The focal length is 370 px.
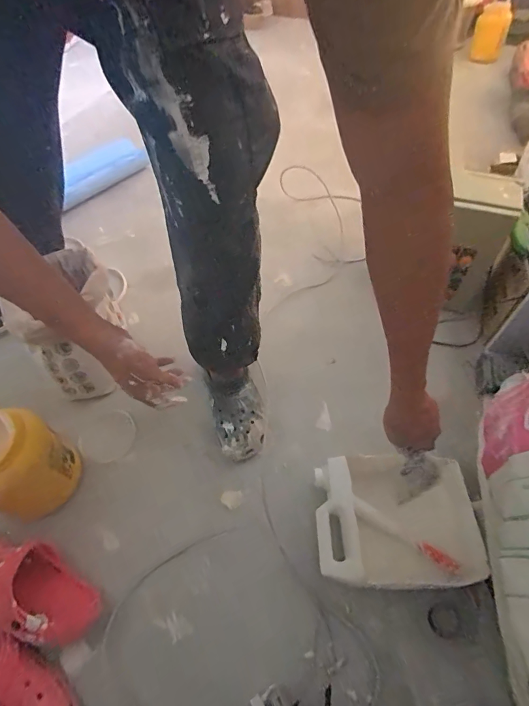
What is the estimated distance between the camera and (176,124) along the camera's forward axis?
38.6cm

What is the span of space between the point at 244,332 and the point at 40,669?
593mm

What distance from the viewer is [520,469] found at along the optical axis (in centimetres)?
45.7

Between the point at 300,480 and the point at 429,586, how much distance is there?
26.9cm

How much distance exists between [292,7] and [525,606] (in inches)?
40.44

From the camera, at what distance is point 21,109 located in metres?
0.54

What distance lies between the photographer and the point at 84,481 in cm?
75.9

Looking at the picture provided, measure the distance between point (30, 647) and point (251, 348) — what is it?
1.897 ft

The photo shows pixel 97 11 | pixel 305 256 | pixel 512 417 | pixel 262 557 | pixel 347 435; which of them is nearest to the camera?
pixel 97 11

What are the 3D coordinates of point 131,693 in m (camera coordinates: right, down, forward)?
(-0.203, 0.520, 0.572)

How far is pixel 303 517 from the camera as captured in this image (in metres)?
0.69

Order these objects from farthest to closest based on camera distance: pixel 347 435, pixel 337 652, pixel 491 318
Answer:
pixel 491 318, pixel 347 435, pixel 337 652

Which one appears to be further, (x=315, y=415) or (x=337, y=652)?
(x=315, y=415)

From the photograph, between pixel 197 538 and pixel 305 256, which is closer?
pixel 197 538

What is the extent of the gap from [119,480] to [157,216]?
33.98 inches

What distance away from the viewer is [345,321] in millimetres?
986

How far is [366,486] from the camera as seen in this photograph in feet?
2.30

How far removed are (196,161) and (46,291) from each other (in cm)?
23.0

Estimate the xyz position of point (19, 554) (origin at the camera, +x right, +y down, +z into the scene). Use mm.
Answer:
(-404, 332, 615)

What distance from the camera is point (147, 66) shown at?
14.37 inches

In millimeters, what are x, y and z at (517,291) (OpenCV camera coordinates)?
(548, -132, 808)

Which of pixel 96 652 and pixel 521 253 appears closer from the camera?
pixel 96 652

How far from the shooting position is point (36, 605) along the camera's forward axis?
57.2cm
